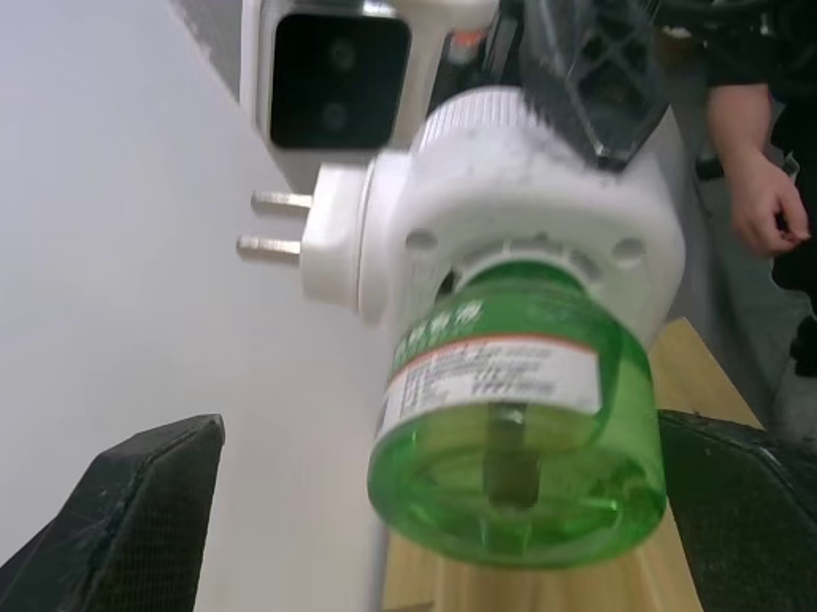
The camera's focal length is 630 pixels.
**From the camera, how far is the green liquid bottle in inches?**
Relative to the camera, the green liquid bottle sits at a depth of 3.3 inches.

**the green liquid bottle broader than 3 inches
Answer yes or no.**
No

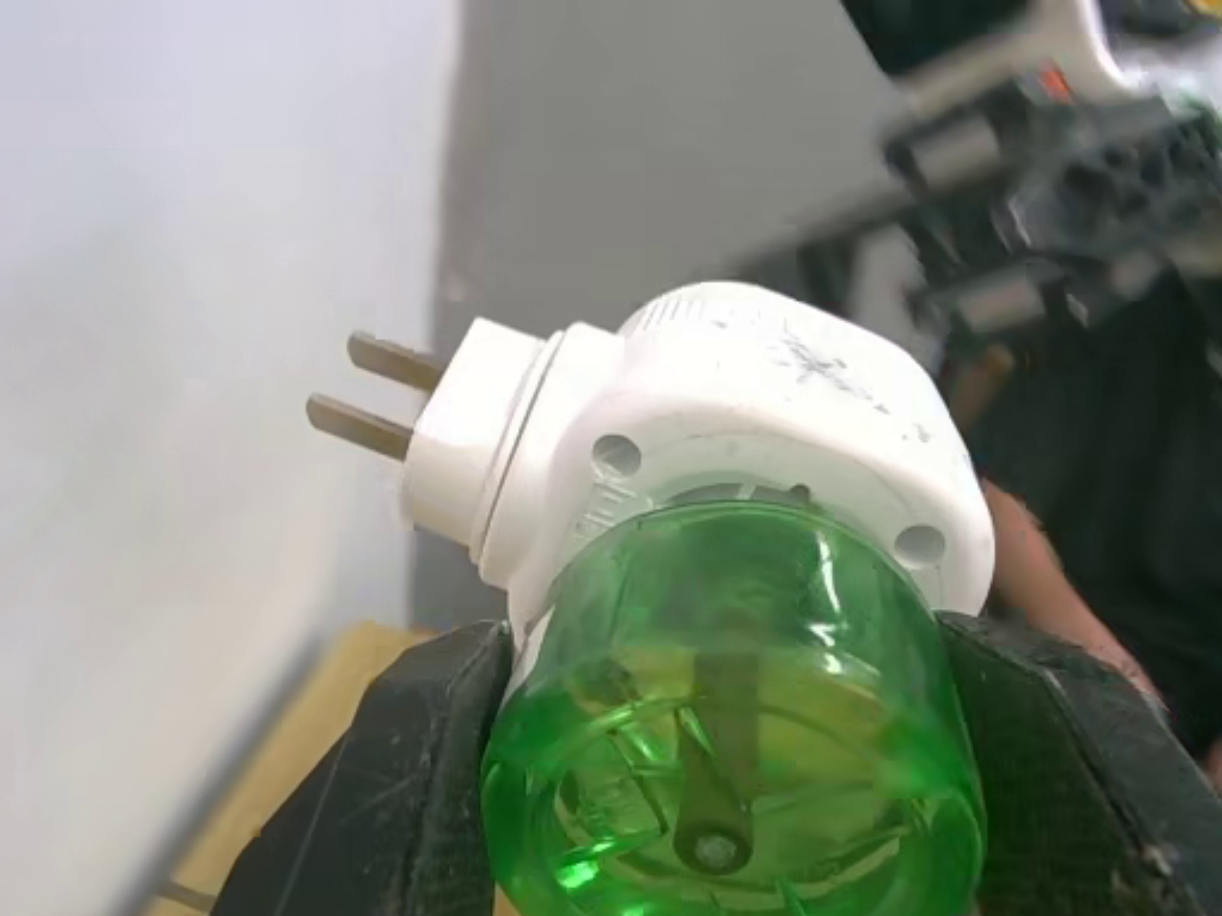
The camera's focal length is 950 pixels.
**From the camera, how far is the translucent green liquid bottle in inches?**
Relative to the camera, the translucent green liquid bottle sits at a depth of 3.1 inches.

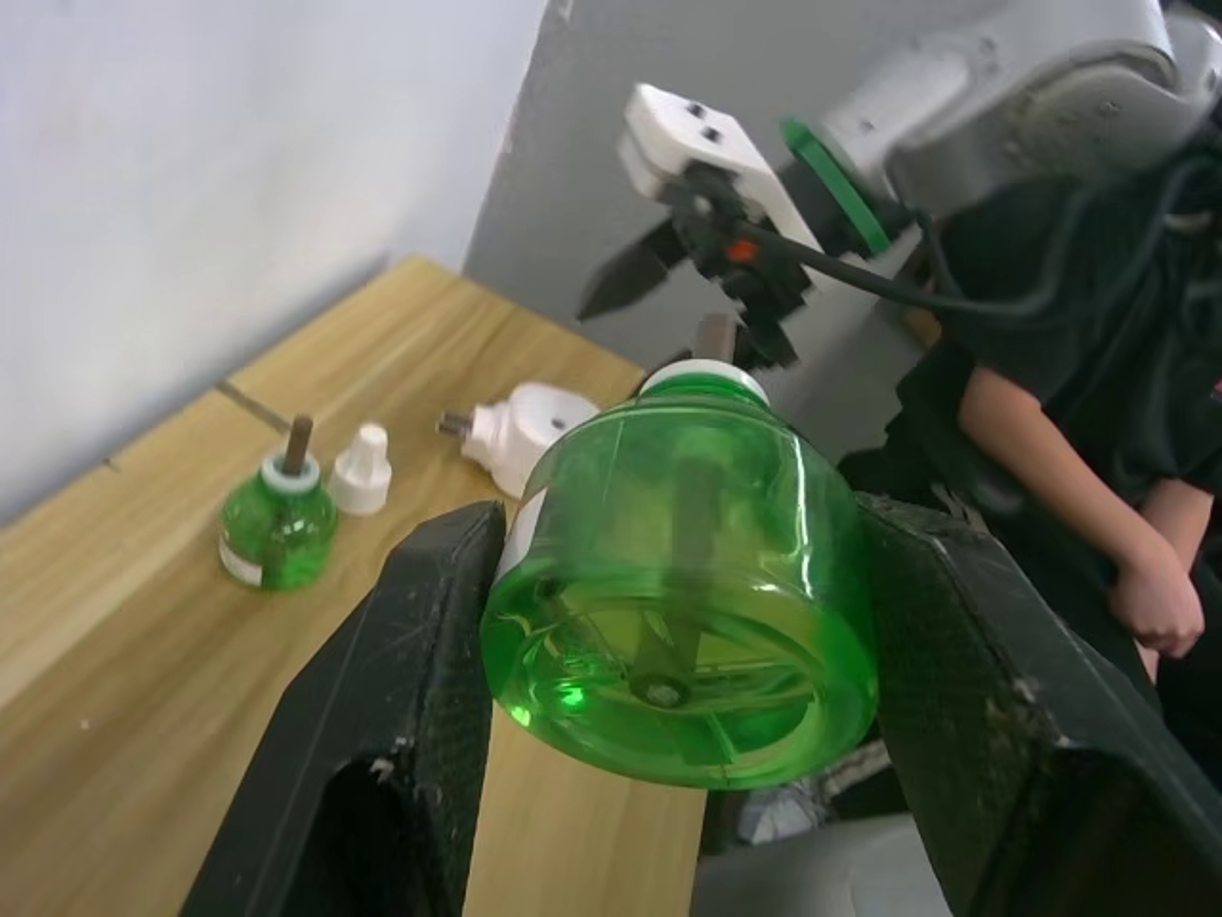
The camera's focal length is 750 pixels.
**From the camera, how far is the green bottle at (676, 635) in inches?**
Relative to the camera, the green bottle at (676, 635) sits at a depth of 3.0 inches.

